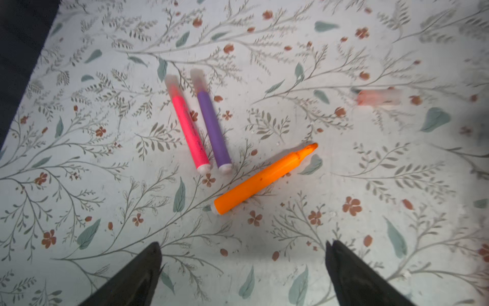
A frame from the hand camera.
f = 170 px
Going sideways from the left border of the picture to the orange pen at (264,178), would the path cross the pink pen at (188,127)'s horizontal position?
Yes
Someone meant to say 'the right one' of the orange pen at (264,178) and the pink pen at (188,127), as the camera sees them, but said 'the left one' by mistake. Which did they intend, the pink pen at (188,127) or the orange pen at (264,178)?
The orange pen
